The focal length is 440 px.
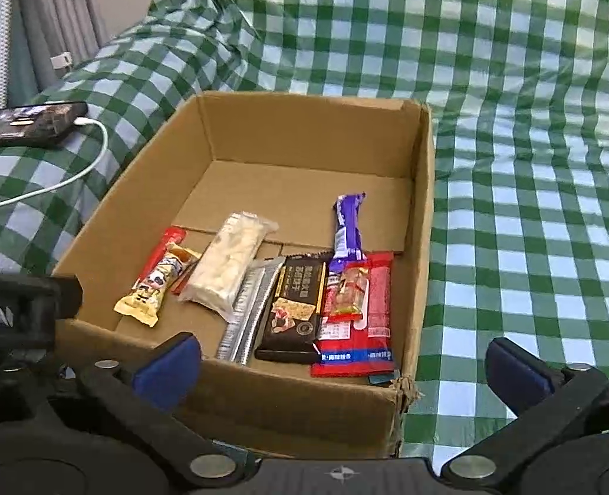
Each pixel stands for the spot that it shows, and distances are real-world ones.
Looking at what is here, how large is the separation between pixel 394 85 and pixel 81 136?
0.48 meters

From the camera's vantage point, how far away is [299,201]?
49.2 cm

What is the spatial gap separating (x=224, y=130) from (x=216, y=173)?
0.05 m

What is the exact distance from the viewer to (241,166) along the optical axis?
545 millimetres

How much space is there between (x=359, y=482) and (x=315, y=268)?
343mm

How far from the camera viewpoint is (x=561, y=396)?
2.84 inches

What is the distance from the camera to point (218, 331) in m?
0.37

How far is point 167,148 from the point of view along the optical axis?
45.1 cm

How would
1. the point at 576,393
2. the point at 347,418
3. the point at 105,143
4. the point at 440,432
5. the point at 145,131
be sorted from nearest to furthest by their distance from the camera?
the point at 576,393
the point at 347,418
the point at 440,432
the point at 105,143
the point at 145,131

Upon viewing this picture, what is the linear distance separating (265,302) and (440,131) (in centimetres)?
39.2

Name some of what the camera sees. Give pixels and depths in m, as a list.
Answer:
- pale rice bar (230, 256): 0.395 m
- red packet (370, 311): 0.358 m
- yellow packet (156, 285): 0.375 m
- open cardboard box (424, 193): 0.351 m
- black phone (30, 122): 0.414 m
- purple bar (348, 222): 0.422 m

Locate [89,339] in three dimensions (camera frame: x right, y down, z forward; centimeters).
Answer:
(-14.7, 6.3, 27.2)

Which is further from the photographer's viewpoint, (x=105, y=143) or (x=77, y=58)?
(x=77, y=58)

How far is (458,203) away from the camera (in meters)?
0.51

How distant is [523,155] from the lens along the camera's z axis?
1.777 ft

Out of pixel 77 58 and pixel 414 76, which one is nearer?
pixel 414 76

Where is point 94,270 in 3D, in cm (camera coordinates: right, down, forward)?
(-18.2, 2.1, 35.2)

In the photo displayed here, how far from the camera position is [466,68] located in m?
0.64
